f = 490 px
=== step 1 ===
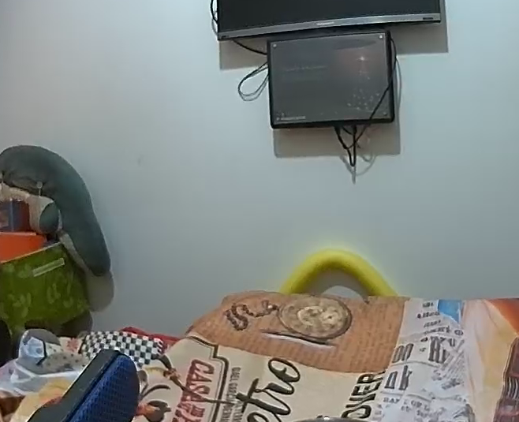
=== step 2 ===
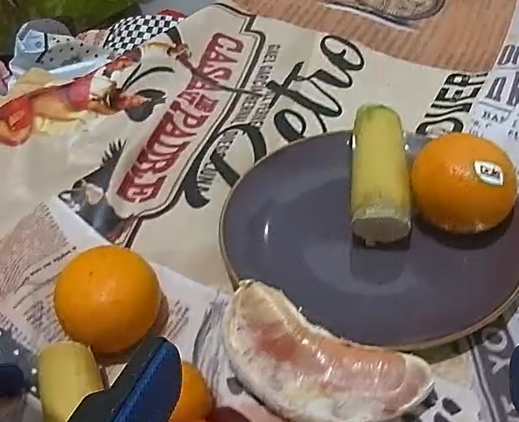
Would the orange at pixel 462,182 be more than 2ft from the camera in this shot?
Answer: No
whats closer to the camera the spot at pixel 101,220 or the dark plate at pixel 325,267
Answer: dark plate at pixel 325,267
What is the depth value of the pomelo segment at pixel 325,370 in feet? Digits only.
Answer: 0.7
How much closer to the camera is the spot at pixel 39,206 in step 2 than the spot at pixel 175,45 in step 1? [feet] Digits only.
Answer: 4.4
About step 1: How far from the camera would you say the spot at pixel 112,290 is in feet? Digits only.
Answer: 6.2
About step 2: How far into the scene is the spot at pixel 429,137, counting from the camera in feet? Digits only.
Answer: 1.2
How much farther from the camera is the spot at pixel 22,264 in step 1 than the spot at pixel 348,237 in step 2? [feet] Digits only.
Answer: 4.1
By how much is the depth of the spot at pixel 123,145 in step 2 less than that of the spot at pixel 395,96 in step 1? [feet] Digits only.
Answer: 3.3
